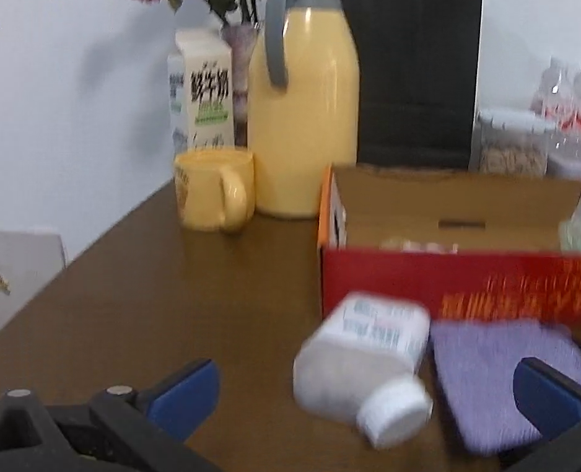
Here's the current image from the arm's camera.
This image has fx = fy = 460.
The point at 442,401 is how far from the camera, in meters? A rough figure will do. 0.27
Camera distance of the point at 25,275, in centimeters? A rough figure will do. 102
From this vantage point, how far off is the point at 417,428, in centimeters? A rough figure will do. 23
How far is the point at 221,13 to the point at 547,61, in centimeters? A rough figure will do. 54
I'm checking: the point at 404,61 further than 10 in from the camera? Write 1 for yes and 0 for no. 1
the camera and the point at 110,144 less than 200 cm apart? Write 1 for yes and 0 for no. 1
